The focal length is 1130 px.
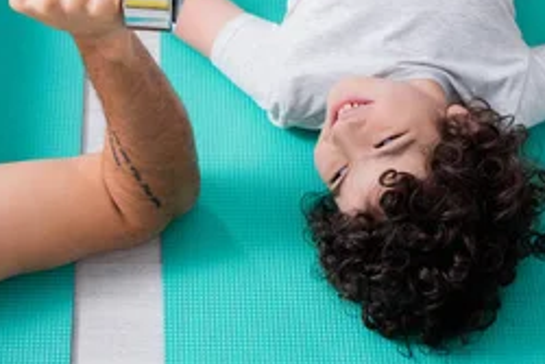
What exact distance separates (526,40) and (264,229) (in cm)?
55

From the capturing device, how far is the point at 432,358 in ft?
5.27

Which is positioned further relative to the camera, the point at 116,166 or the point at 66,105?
the point at 66,105

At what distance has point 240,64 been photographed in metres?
1.67

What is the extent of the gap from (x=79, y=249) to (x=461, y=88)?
0.56 m

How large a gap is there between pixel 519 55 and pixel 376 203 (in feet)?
1.16

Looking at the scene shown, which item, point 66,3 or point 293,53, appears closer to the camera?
point 66,3

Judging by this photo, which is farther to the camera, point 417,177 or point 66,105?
point 66,105

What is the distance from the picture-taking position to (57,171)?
1440mm

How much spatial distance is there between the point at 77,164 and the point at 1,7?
0.46 meters

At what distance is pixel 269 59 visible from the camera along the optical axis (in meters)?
1.63

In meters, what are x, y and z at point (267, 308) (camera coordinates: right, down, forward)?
(-0.01, 0.18, 1.61)

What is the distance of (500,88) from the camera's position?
1614 millimetres

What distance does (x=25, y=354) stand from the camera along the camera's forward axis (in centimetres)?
153

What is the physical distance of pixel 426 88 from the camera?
154 centimetres

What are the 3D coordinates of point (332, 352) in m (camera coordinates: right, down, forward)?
(0.08, 0.23, 1.59)

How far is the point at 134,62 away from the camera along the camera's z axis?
4.22 ft

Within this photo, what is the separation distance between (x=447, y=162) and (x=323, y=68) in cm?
24

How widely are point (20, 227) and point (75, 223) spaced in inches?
2.9

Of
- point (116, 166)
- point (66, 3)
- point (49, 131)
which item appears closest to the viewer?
point (66, 3)

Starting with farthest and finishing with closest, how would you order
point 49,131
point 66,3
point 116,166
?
point 49,131 → point 116,166 → point 66,3

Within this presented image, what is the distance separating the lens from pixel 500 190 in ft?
4.77

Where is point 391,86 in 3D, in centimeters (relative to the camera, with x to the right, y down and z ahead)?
(15, -12, 150)
